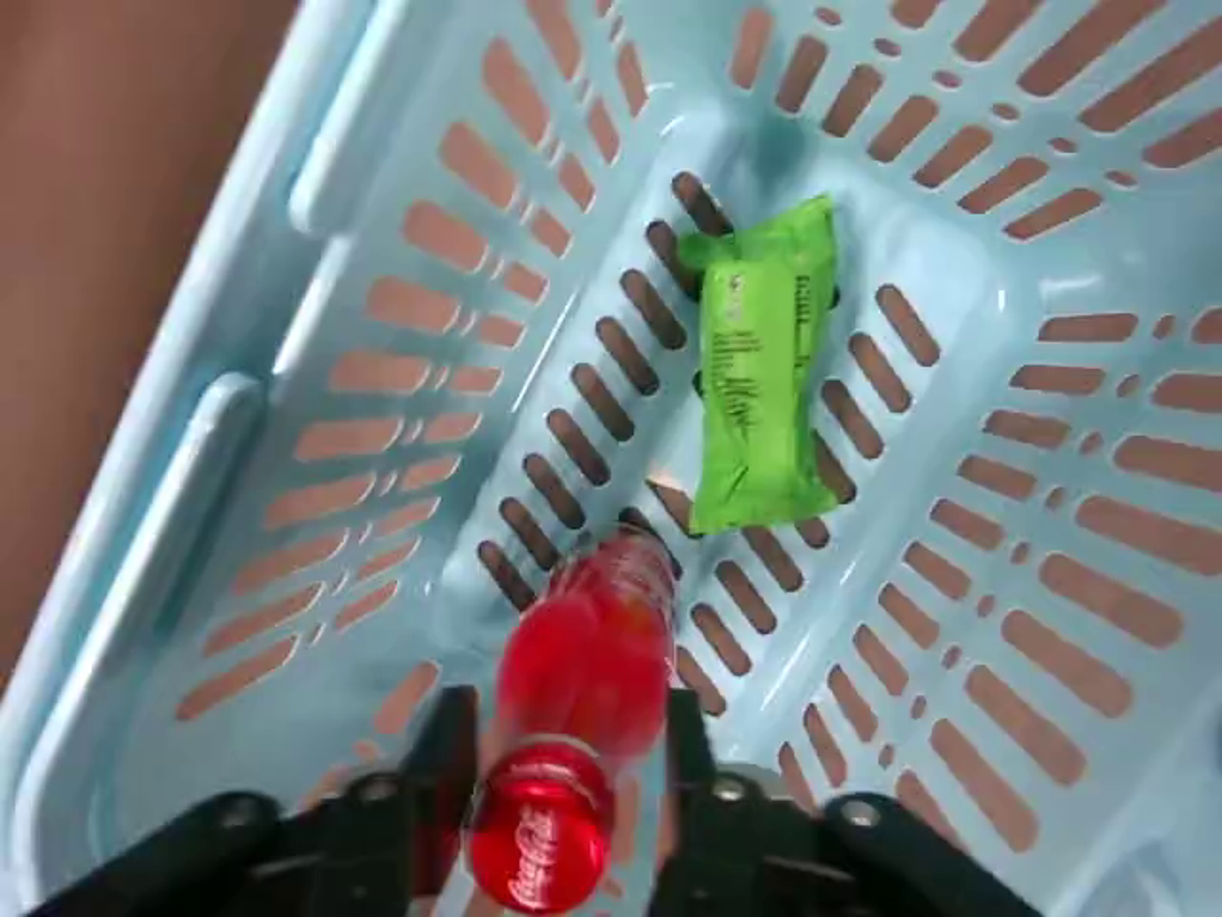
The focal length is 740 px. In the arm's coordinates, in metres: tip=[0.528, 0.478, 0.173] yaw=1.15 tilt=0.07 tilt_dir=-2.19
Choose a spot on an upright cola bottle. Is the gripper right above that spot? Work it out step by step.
Upright cola bottle: pixel (573, 677)
Spot straight below the gripper: (573, 720)
Gap right in the picture ≈ -0.001 m
Gap up in the picture ≈ 0.005 m
Picture right, in the arm's axes = (cos(yaw), sin(yaw)) = (cos(1.15), sin(1.15)) = (0.408, 0.913)
Picture up, in the arm's axes = (-sin(yaw), cos(yaw)) = (-0.913, 0.408)
Move = gap right × picture right + gap up × picture up = -0.001 × (0.408, 0.913) + 0.005 × (-0.913, 0.408) = (-0.005, 0.001) m
Goal = tip + move = (0.528, 0.478) + (-0.005, 0.001) = (0.523, 0.479) m
Length of the move = √((-0.005)² + 0.001²) = 0.005 m
Lined up (within 0.02 m)? 0.005 < 0.02, so yes
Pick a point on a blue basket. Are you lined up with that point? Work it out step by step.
Blue basket: pixel (203, 499)
Spot straight below the gripper: (573, 720)
Gap right in the picture ≈ -0.075 m
Gap up in the picture ≈ 0.048 m
Picture right, in the arm's axes = (cos(yaw), sin(yaw)) = (cos(1.15), sin(1.15)) = (0.408, 0.913)
Picture up, in the arm's axes = (-sin(yaw), cos(yaw)) = (-0.913, 0.408)
Move = gap right × picture right + gap up × picture up = -0.075 × (0.408, 0.913) + 0.048 × (-0.913, 0.408) = (-0.074, -0.049) m
Goal = tip + move = (0.528, 0.478) + (-0.074, -0.049) = (0.454, 0.429) m
Length of the move = √((-0.074)² + (-0.049)²) = 0.089 m
Lined up (within 0.02 m)? 0.089 ≥ 0.02, so no
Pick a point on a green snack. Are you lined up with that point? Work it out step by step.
Green snack: pixel (760, 392)
Spot straight below the gripper: (573, 720)
Gap right in the picture ≈ 0.053 m
Gap up in the picture ≈ 0.068 m
Picture right, in the arm's axes = (cos(yaw), sin(yaw)) = (cos(1.15), sin(1.15)) = (0.408, 0.913)
Picture up, in the arm's axes = (-sin(yaw), cos(yaw)) = (-0.913, 0.408)
Move = gap right × picture right + gap up × picture up = 0.053 × (0.408, 0.913) + 0.068 × (-0.913, 0.408) = (-0.040, 0.076) m
Goal = tip + move = (0.528, 0.478) + (-0.040, 0.076) = (0.488, 0.554) m
Length of the move = √((-0.040)² + 0.076²) = 0.086 m
Lined up (within 0.02 m)? 0.086 ≥ 0.02, so no
